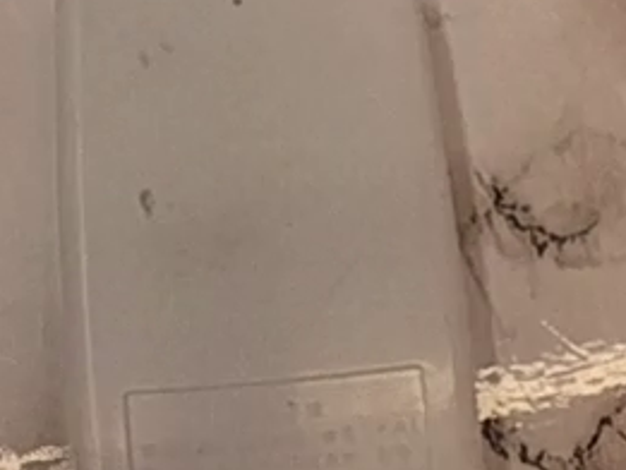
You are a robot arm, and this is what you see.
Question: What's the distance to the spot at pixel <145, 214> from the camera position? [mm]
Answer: 105

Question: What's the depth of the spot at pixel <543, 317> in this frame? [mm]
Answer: 127

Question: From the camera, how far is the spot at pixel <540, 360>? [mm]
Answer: 125

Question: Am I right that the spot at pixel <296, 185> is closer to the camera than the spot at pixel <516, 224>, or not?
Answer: yes

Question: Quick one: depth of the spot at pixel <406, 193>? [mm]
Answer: 110

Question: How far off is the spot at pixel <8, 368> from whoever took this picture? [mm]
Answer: 117

